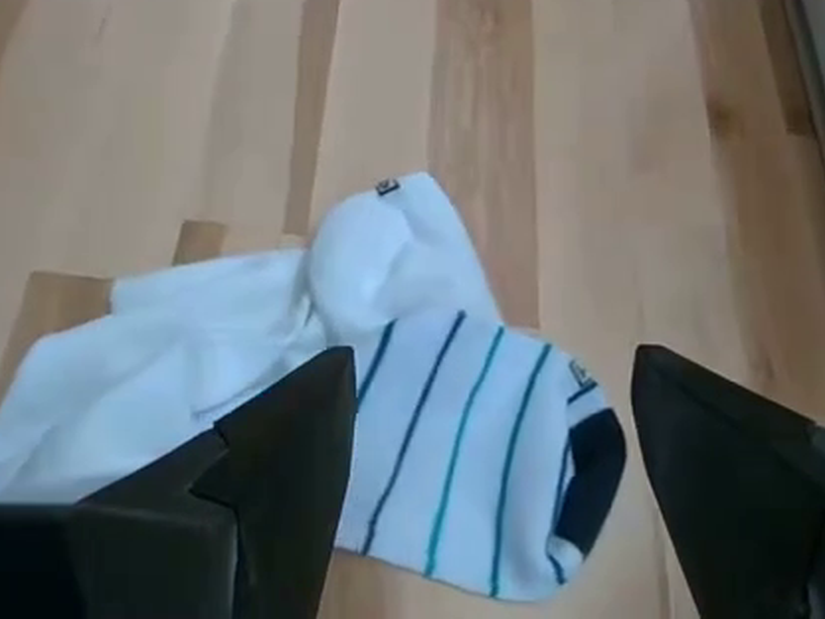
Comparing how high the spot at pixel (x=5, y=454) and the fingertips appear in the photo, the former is lower.
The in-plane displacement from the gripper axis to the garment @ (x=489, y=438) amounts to 1 cm right and 7 cm down.
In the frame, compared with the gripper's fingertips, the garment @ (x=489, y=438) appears lower.
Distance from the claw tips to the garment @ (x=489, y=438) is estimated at 11 cm.
